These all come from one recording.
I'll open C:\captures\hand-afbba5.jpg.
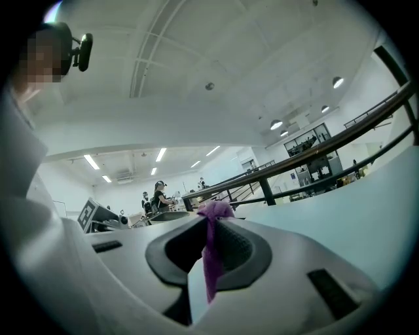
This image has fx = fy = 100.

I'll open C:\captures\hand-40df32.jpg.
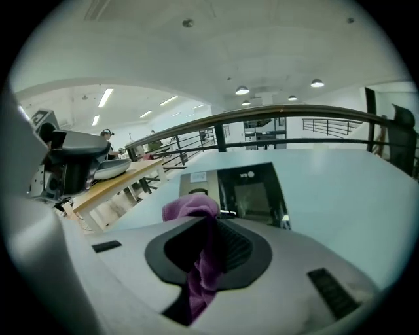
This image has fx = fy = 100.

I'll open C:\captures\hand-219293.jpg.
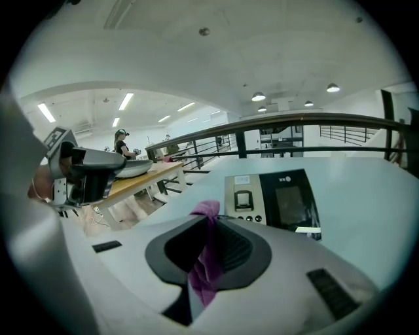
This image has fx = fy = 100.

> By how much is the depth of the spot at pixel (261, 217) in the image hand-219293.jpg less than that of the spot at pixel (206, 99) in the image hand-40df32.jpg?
3.5 m
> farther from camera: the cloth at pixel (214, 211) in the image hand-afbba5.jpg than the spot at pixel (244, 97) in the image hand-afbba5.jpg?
No
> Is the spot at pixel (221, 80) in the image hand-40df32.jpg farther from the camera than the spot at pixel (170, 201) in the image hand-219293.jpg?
Yes
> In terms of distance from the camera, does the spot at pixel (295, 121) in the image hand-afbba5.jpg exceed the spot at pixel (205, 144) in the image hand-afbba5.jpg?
Yes
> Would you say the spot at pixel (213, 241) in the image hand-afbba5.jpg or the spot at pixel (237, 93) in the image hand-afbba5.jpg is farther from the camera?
The spot at pixel (237, 93) in the image hand-afbba5.jpg
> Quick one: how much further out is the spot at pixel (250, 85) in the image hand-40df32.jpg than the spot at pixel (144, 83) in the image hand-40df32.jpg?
Around 2.4 m
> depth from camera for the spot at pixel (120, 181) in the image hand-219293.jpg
Around 0.7 m
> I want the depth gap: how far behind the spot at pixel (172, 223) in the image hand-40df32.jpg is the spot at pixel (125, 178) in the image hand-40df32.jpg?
Around 0.5 m
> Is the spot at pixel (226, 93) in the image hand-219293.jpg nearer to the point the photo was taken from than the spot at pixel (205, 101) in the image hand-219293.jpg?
No
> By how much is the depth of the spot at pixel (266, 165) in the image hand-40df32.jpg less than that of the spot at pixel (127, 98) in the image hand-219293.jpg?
2.1 m
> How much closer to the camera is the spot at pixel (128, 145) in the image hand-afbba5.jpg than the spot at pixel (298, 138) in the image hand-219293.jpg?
3.7 m
